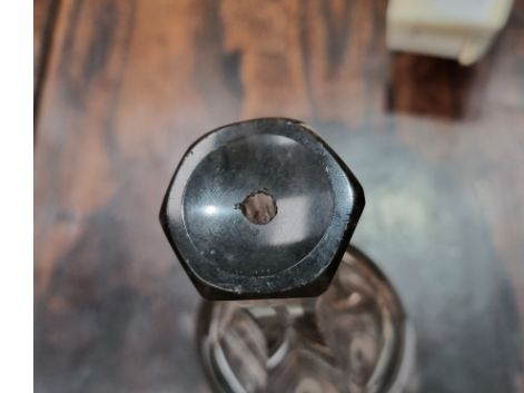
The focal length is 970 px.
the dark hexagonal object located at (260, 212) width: 3.1 cm
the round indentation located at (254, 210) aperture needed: 2.4 cm
